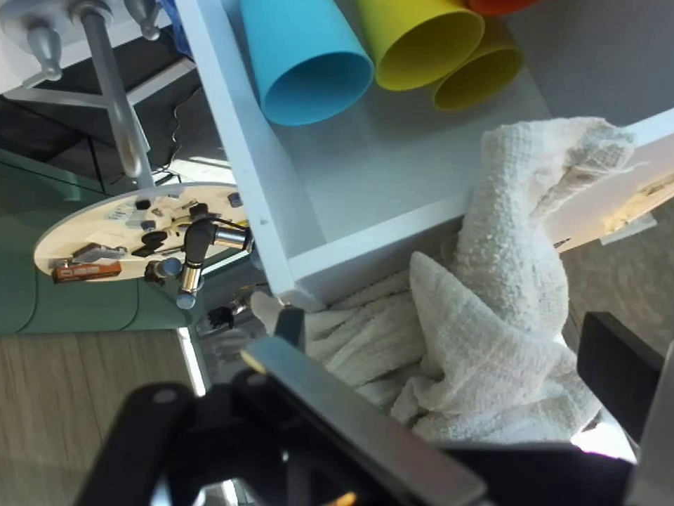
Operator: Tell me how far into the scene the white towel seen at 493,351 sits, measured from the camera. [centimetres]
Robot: Roughly 17.3 cm.
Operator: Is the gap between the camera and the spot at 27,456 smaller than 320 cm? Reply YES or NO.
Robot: YES
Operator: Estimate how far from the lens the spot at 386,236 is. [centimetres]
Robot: It's roughly 19.0 cm from the lens.
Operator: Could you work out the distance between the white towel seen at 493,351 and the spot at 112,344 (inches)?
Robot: Estimated: 122.2 in.
